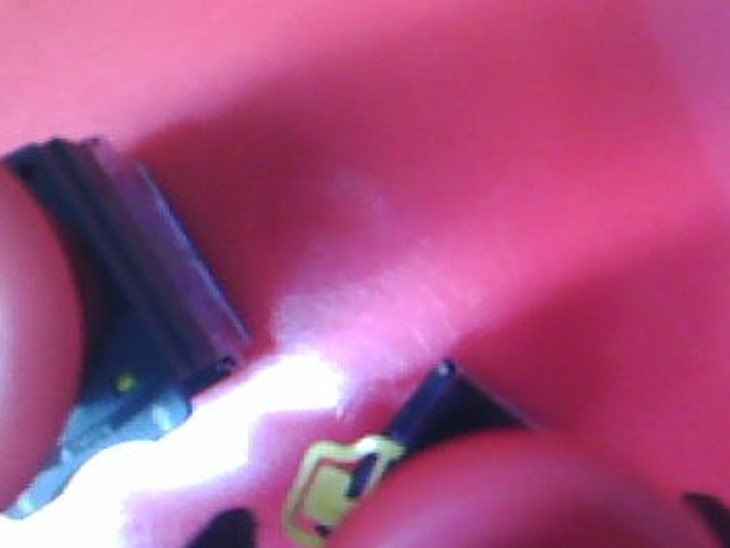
Q1. If you measured from the camera, how much farther would the surface at (211, 234) be than the surface at (13, 486) in inches? Format: JSON
A1. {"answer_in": 2.9}

Q2. If you measured from the camera, how much farther would the surface at (441, 418) be than the surface at (118, 424) in inches? Format: JSON
A2. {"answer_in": 1.2}

Q3. From where this photo was taken, how far away is the surface at (342, 501) in inches? Format: JSON
A3. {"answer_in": 6.0}

Q4. what is distance between the surface at (174, 195) and the surface at (211, 234)
Give it in inches. Format: JSON
A4. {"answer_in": 0.3}

Q5. I need the actual distance from the surface at (340, 408) to the surface at (342, 501), not the on-screen one. Give it in inches. Format: JSON
A5. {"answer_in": 0.5}

Q6. At what distance from the camera does the surface at (340, 408) appear in inches? Format: JSON
A6. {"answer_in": 6.1}

Q7. From where this photo was taken, how far away is the surface at (174, 195) in inches? Format: JSON
A7. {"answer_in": 6.2}

